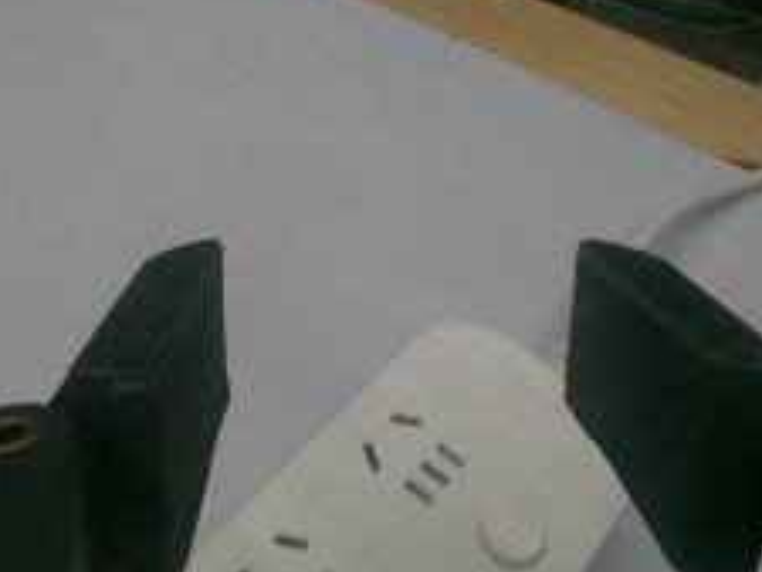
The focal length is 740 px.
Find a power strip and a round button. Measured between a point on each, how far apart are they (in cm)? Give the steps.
Power strip: pixel (414, 543), depth ≈ 16.5 cm
Round button: pixel (513, 529), depth ≈ 16.6 cm
Difference across the image ≈ 2.3 cm
Depth difference = 16.6 − 16.5 = 0.1 cm
Distance = √(difference across the image² + depth difference²) = √(2.3² + 0.1²) = 2.3 cm
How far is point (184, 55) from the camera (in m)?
0.353
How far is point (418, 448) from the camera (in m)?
0.180
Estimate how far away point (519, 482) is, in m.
0.175
